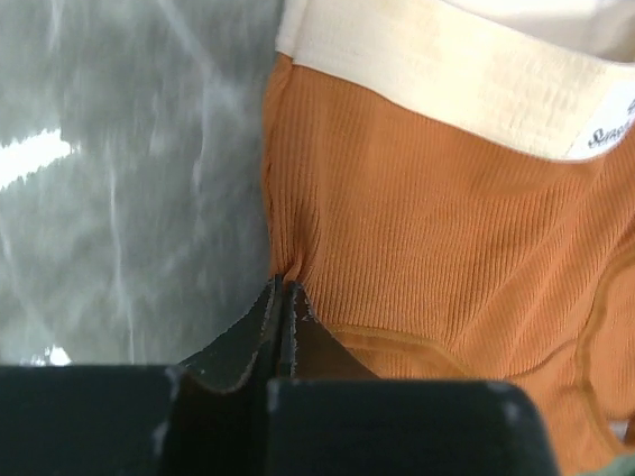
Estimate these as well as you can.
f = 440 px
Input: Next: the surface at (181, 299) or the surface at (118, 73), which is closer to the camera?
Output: the surface at (118, 73)
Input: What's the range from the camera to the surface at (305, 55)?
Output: approximately 13.9 centimetres
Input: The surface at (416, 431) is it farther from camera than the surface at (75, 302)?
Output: no
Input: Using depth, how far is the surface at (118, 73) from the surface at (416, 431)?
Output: approximately 12.4 centimetres
